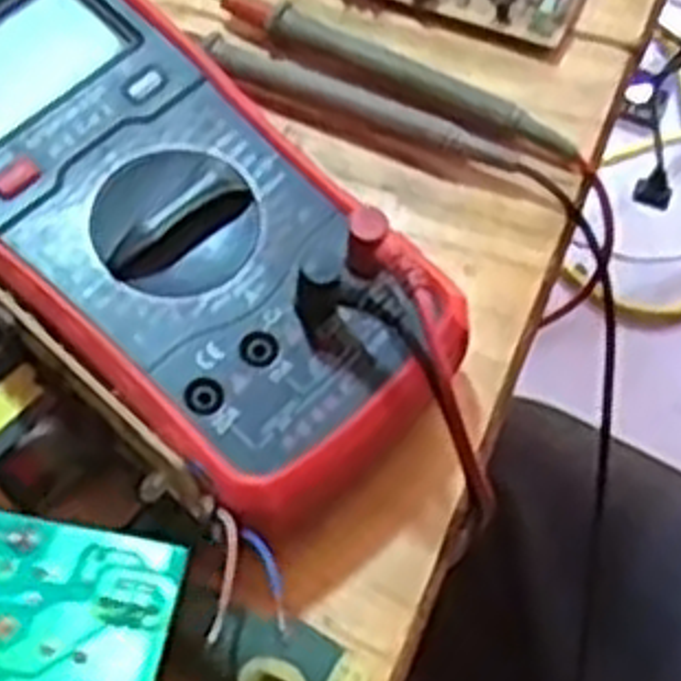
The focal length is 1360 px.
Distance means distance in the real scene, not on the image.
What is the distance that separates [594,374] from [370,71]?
631 mm

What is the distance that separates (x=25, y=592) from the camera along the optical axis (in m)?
0.310

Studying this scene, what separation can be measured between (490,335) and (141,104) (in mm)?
119

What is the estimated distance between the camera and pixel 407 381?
34.3 centimetres

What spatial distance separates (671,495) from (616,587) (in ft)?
0.234

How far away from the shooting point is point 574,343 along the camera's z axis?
102.5 cm

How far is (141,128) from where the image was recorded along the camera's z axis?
373 mm

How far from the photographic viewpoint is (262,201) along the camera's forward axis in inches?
14.42

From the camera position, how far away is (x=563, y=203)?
0.411 m

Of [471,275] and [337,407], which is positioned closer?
[337,407]

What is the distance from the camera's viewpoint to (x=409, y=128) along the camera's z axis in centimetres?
42.0

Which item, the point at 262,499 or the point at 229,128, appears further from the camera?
the point at 229,128

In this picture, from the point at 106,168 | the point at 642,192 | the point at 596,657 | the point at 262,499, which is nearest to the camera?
the point at 262,499

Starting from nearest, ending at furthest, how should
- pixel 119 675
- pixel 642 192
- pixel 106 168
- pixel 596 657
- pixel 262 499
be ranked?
pixel 119 675 → pixel 262 499 → pixel 106 168 → pixel 596 657 → pixel 642 192

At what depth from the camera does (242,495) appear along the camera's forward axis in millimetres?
332

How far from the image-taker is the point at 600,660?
495mm

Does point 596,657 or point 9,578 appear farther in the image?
point 596,657

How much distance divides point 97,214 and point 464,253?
11.3 cm

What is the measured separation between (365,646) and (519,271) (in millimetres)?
121

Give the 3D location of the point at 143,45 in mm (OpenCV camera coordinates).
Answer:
(-56, -84, 385)

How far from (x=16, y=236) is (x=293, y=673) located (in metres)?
0.133

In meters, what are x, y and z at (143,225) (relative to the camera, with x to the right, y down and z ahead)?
(-0.052, -0.031, 0.359)

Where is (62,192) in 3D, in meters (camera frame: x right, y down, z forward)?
(-0.074, -0.040, 0.361)
